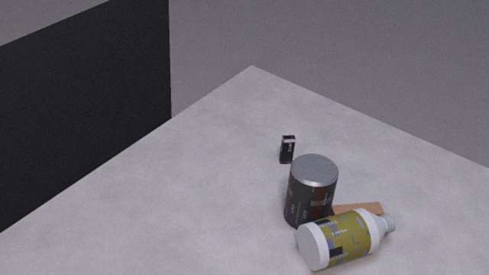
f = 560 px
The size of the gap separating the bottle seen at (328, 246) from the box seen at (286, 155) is 7 inches.
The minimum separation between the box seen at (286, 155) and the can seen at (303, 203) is 4 inches.
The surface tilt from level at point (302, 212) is 90 degrees.
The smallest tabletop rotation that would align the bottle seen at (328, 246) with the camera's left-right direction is 23 degrees.
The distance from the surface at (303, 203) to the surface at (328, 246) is 3 inches.
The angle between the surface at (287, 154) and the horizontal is 90 degrees.
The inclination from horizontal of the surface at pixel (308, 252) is 90 degrees.
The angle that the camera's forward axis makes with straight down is 51 degrees.
